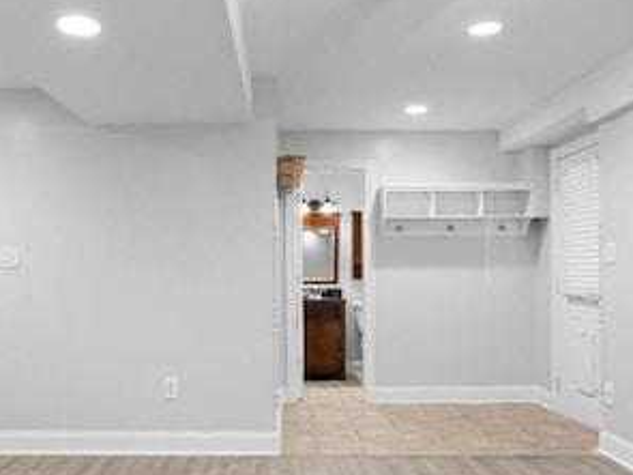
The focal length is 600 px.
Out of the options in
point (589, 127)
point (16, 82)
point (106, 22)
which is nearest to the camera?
point (106, 22)

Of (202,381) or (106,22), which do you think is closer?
(106,22)

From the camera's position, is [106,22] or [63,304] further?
[63,304]

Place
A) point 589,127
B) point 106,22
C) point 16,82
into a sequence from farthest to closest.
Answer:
point 589,127
point 16,82
point 106,22

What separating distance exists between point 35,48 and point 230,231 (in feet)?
5.48

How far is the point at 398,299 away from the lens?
5.47m

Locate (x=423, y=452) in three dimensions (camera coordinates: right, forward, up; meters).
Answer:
(0.68, 3.92, -1.40)

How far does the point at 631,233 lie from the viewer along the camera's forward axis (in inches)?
148

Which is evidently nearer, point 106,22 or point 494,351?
point 106,22

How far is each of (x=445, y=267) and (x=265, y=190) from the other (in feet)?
7.42

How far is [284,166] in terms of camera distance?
186 inches

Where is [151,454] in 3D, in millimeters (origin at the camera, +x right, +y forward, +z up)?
(-1068, 3729, -1395)

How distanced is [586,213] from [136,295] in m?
3.46

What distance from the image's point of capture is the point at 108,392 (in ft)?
12.4

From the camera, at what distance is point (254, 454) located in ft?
12.4

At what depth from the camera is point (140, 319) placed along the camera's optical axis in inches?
151

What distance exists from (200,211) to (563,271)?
312 cm

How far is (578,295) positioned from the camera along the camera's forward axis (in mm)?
4904

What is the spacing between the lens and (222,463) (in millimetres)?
3605

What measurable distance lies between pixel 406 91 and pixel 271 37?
1.40m

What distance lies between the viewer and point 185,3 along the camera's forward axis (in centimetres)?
218

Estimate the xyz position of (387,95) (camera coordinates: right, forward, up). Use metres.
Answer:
(0.49, 4.48, 1.01)

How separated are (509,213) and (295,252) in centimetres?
193
